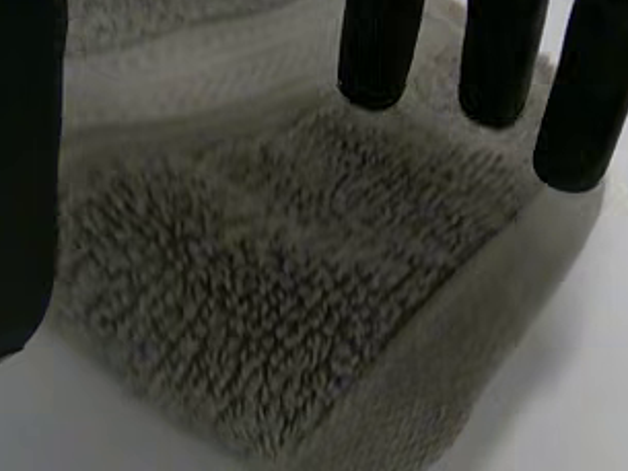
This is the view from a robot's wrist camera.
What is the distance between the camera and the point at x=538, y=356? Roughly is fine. 7 inches
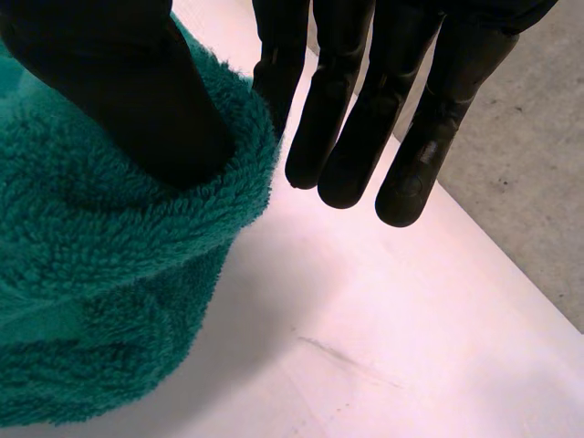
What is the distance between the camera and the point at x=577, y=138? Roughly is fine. 21 inches
